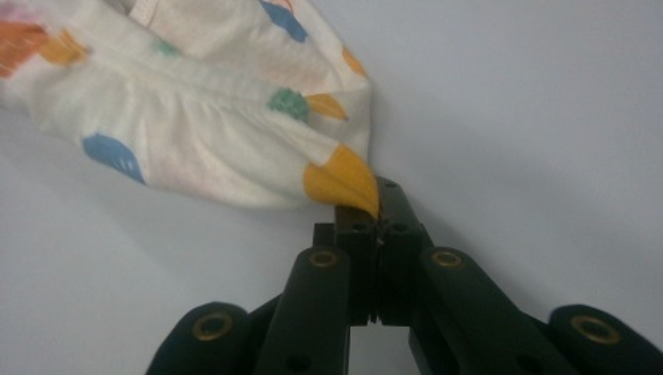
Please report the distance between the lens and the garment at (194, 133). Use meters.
About 0.095 meters from the camera.
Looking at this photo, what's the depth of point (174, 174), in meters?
It's roughly 0.093 meters from the lens.
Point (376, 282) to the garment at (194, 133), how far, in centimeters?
approx 6.3 centimeters
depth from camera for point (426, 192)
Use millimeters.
Around 134 millimeters.
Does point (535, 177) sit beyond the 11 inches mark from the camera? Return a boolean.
false
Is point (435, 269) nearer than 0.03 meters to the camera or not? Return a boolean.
false
